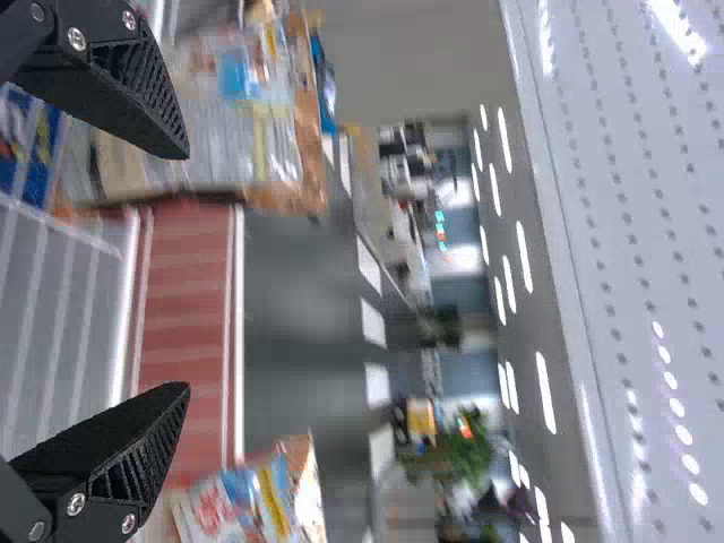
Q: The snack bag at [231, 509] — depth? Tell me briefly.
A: Measured from the camera, the snack bag at [231, 509] is 9.6 in away.
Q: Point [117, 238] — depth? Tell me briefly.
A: Measured from the camera, point [117, 238] is 14.8 in away.
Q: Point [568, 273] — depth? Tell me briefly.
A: Measured from the camera, point [568, 273] is 12.1 in away.
